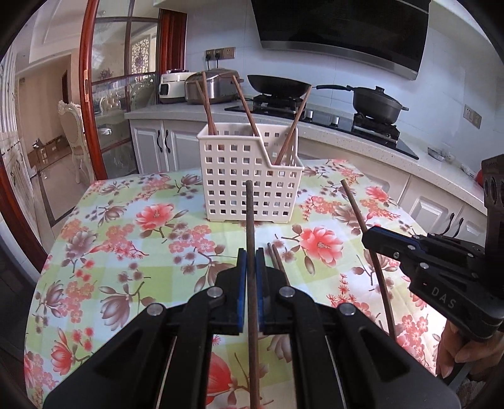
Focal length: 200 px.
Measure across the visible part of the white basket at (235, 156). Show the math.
True size: about 14.1 cm
Opposite edges: (202, 171), (301, 173)
Apparent size = sqrt((301 - 202)^2 + (173 - 171)^2) = 99 px
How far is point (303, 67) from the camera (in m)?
0.910
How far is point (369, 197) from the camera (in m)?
0.422
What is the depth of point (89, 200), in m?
0.350
